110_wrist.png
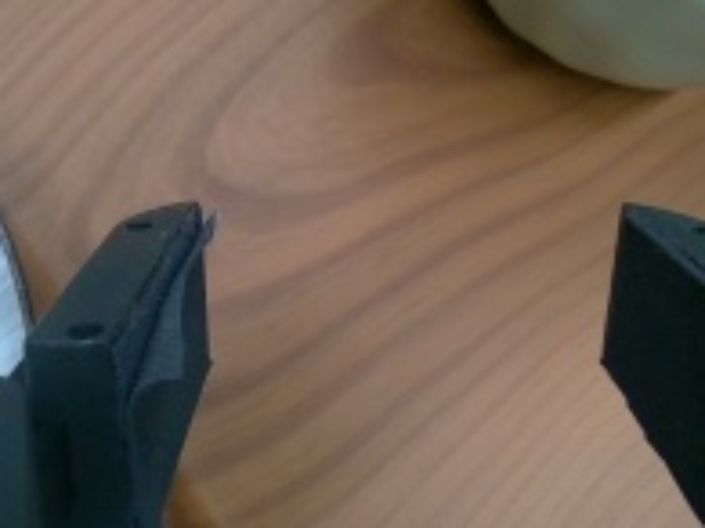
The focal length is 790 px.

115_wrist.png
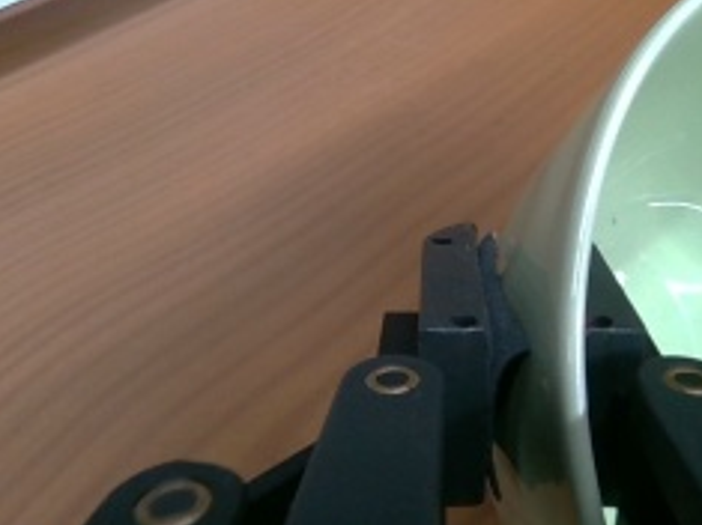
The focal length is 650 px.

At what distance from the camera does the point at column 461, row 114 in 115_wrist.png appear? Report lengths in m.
approximately 0.178 m
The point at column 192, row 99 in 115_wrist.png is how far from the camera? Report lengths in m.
approximately 0.166 m
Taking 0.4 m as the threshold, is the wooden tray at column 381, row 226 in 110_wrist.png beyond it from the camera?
no
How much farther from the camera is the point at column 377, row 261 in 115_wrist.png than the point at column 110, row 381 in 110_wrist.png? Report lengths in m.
0.094 m
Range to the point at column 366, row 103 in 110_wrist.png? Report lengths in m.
approximately 0.184 m
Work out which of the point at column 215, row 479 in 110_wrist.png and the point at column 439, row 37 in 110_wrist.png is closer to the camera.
the point at column 215, row 479 in 110_wrist.png
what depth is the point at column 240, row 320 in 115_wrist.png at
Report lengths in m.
approximately 0.154 m
